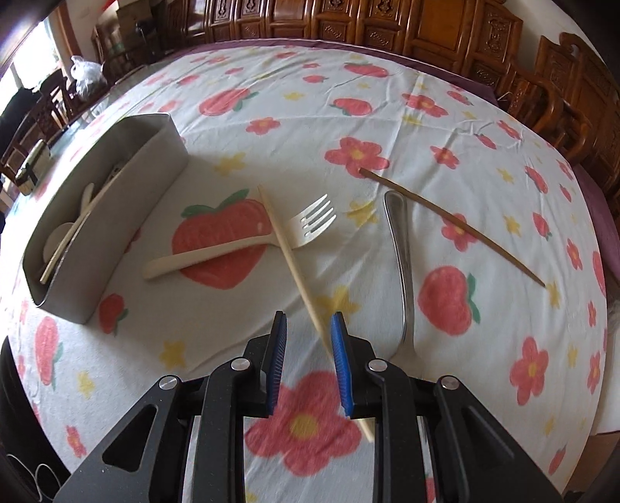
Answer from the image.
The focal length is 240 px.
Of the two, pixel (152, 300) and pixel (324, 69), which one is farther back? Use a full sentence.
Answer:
When pixel (152, 300) and pixel (324, 69) are compared by camera distance, the farther is pixel (324, 69).
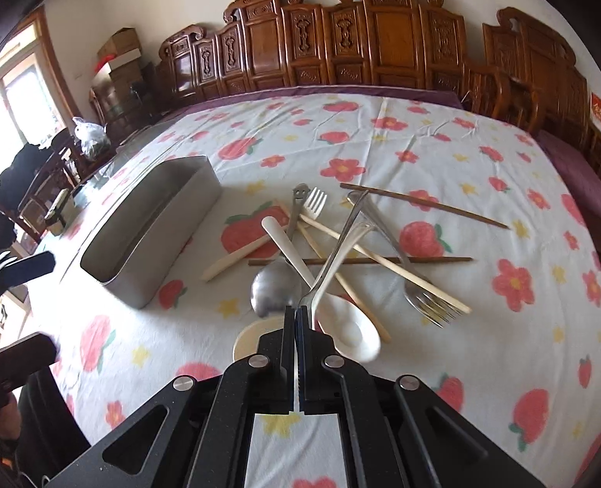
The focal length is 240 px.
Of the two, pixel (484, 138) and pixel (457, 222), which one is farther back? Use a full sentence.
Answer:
When pixel (484, 138) and pixel (457, 222) are compared by camera distance, the farther is pixel (484, 138).
